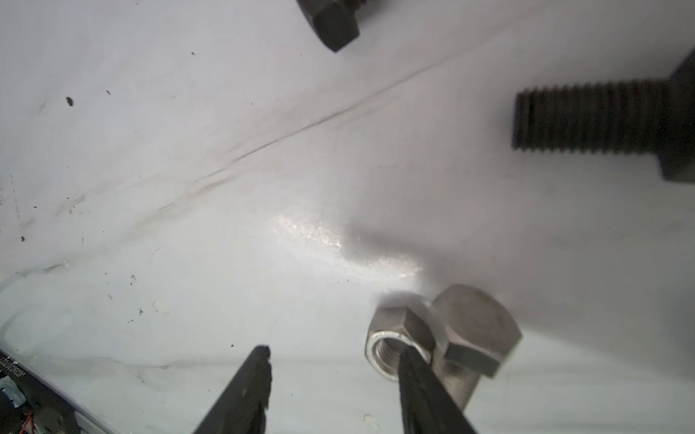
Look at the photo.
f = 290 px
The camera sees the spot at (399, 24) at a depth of 8.5 cm.
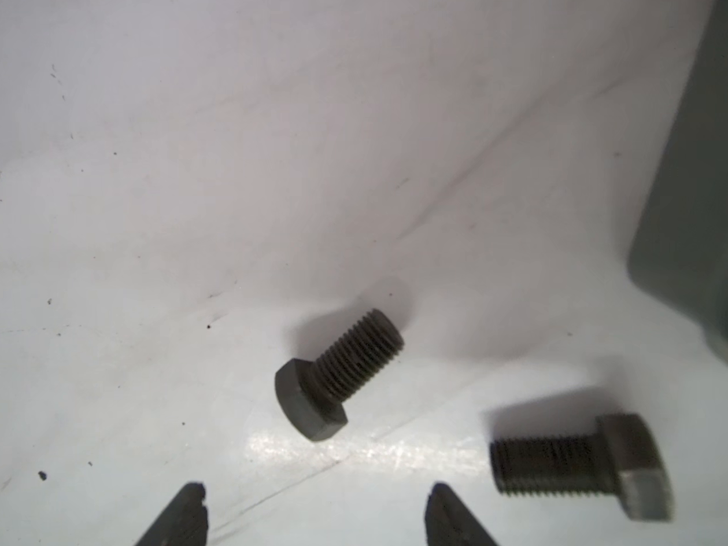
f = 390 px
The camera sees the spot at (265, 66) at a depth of 12.2 cm.
